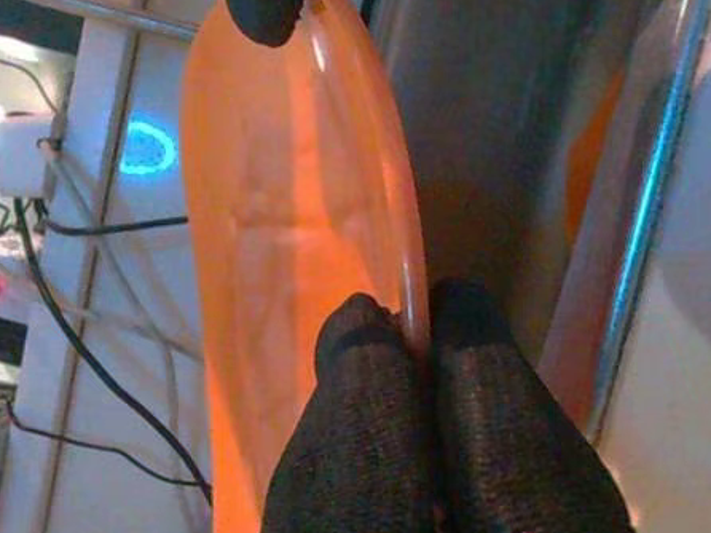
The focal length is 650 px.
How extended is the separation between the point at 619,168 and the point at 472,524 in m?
0.102

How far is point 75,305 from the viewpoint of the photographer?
0.541m

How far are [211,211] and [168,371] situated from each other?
35.4 centimetres

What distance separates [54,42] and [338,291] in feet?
1.815

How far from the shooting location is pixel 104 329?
556mm

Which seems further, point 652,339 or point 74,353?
point 74,353

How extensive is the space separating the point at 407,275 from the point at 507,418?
0.028m

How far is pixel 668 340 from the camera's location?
4.47 inches

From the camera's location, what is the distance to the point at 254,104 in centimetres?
20.2

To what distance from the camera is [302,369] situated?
204mm

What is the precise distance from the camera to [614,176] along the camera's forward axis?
5.49 inches

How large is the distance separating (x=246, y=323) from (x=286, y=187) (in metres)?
0.062

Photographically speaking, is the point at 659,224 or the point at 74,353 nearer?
the point at 659,224

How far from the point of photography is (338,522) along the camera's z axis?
0.188ft

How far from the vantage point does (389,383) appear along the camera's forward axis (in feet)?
0.234

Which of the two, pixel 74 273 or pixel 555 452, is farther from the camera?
pixel 74 273

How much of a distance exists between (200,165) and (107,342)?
0.363 meters

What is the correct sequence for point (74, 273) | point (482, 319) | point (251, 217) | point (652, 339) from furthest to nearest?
1. point (74, 273)
2. point (251, 217)
3. point (652, 339)
4. point (482, 319)

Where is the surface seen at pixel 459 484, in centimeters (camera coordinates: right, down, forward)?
(1.0, 2.2, 6.3)

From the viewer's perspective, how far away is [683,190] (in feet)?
0.387

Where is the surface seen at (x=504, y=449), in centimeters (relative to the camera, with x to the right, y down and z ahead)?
(1.5, 1.8, 6.2)

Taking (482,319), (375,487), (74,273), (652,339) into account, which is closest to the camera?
(375,487)

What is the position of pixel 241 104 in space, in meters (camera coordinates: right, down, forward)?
(-0.037, -0.052, 0.208)
